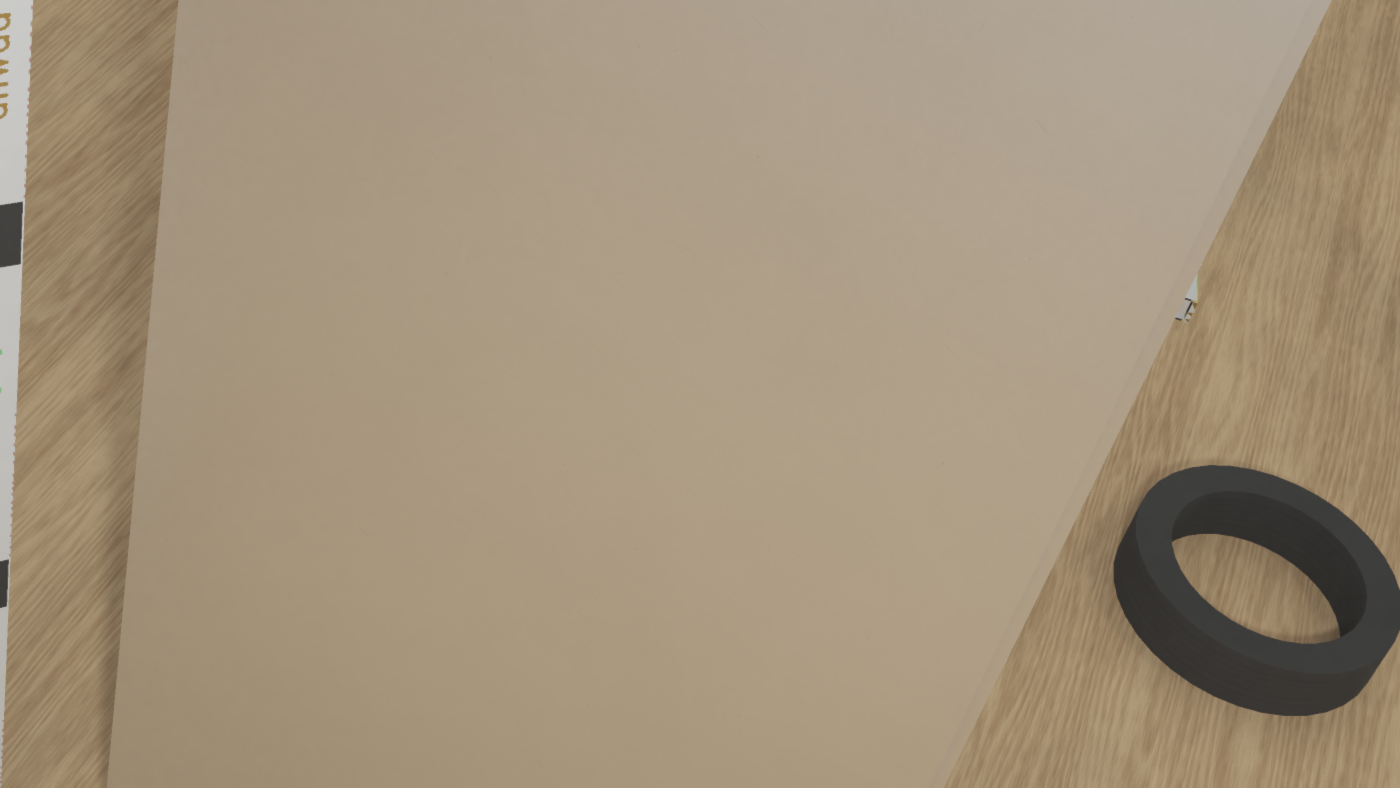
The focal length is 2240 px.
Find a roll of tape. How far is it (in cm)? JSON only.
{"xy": [1228, 644], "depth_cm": 79.5}
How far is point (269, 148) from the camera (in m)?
0.46
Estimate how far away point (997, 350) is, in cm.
43.6
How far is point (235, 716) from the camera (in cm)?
57.4
